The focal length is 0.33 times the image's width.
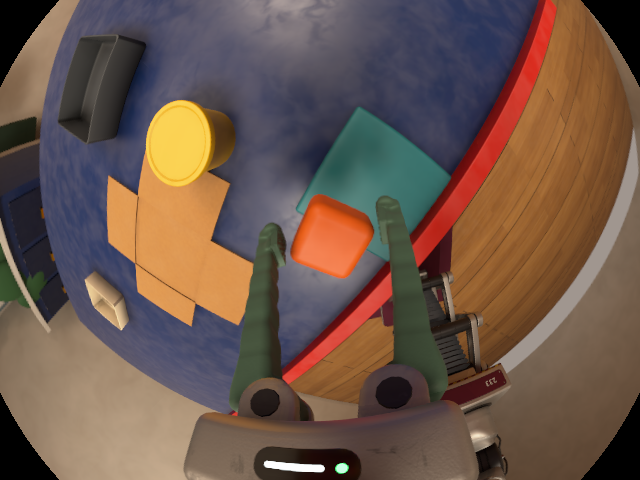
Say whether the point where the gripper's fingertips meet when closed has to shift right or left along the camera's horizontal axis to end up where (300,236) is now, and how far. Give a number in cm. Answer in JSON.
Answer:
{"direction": "left", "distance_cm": 2.1}

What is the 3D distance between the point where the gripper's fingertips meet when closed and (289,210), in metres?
0.095

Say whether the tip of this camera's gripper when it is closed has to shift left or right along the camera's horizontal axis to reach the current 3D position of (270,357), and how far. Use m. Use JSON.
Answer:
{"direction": "left", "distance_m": 0.025}

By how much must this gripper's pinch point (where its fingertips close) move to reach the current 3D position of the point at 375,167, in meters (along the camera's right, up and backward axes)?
(0.053, 0.065, -0.045)

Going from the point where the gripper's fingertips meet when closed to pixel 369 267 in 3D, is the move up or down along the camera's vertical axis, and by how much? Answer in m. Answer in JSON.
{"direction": "down", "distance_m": 0.052}

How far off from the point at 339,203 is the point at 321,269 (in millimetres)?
50

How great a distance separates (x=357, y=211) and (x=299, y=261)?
0.184ft

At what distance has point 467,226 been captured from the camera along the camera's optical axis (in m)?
1.098

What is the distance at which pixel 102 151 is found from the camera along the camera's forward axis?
208mm

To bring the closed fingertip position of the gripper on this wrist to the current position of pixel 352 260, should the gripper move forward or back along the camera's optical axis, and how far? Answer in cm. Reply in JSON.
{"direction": "back", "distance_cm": 2.3}

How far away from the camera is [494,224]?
3.535 ft

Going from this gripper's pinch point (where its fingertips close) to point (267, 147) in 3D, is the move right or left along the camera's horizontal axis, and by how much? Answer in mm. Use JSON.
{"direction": "left", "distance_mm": 66}

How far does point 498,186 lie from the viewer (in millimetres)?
963

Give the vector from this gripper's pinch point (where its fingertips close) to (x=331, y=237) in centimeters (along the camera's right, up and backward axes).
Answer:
(0.0, -1.2, 3.1)

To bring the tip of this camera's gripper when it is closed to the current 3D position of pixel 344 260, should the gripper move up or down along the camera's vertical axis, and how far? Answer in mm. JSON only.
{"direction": "down", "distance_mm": 28}

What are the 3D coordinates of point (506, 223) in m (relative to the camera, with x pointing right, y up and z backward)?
(1.276, 0.113, -1.066)

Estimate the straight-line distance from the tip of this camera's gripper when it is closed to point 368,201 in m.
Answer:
0.085

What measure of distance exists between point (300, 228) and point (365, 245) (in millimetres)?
46

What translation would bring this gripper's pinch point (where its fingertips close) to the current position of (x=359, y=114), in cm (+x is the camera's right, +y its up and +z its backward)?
(3.3, 11.6, -2.0)

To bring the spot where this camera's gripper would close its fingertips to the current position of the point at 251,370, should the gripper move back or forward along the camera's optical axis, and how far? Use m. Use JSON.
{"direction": "back", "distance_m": 0.113}
